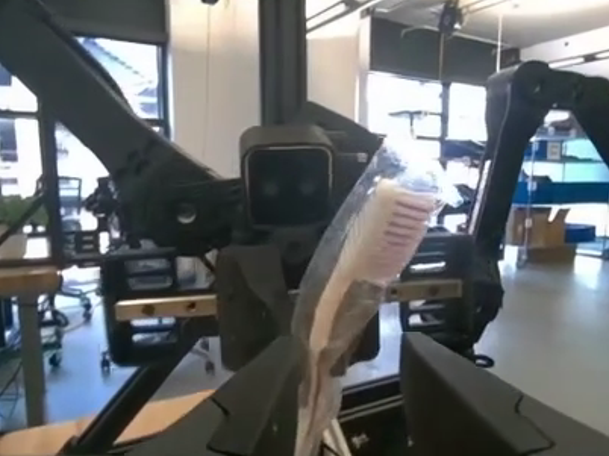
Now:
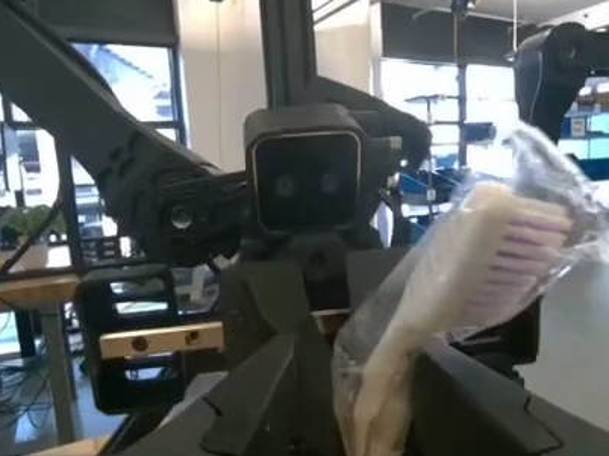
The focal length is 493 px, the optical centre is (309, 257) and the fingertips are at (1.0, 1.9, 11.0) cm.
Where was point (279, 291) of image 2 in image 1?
[263, 269]
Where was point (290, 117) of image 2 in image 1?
[277, 133]
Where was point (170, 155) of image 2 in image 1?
[180, 160]
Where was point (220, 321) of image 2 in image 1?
[215, 294]
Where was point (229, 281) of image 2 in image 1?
[223, 262]
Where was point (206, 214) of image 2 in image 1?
[210, 211]
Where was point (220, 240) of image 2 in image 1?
[218, 233]
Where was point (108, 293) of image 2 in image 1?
[124, 269]
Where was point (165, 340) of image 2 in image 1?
[169, 307]
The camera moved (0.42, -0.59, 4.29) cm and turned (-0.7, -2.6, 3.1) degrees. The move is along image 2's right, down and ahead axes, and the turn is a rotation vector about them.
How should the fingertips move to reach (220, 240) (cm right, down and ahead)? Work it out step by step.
Match in image 1: (218, 233)
Lens distortion: small
Corrected for the turn = (218, 233) rotated by (0.7, 2.6, -3.1) degrees = (240, 231)
Disparity in x = 240 - 220 = 20 px
Pixels from centre = 240 - 309 = -69 px
Depth = (focal length * move right - pixels from centre * move ahead) / disparity = (493 * 0.42 - (-69) * 4.29) / 20 = (207.06 - (-296.01)) / 20 = 503.07 / 20 = 25.2 cm
Right of the camera = (x - centre x) * depth / focal length = (220 - 309) * 25.2 / 493 = -4.5 cm
Down from the camera = (y - centre y) * depth / focal length = (240 - 257) * 25.2 / 493 = -0.9 cm
From the fingertips = (right, down, depth) - fingertips = (-4.5, -0.9, 25.2) - (1.0, 1.9, 11.0) = (-5.5, -2.8, 14.2) cm
Between the fingers? no
